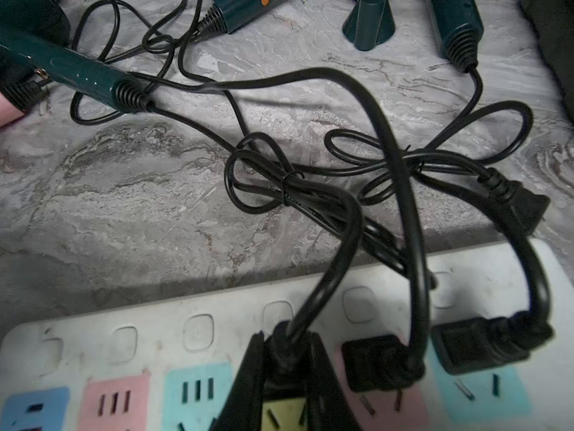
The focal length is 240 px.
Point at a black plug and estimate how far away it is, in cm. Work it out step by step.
Location: (526, 204)
Endpoints: (492, 167), (540, 220)
Size in the image = sqrt((540 - 492)**2 + (220 - 167)**2) = 72 px
Physical size ~ 4.2 cm
Depth = focal length * physical size / size in the image = 240 * 4.2 / 72 = 14.0 cm
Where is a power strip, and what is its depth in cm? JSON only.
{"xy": [141, 365], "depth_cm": 12.1}
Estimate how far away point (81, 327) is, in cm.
13.1
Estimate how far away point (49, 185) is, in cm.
21.2
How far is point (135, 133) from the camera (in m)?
0.229
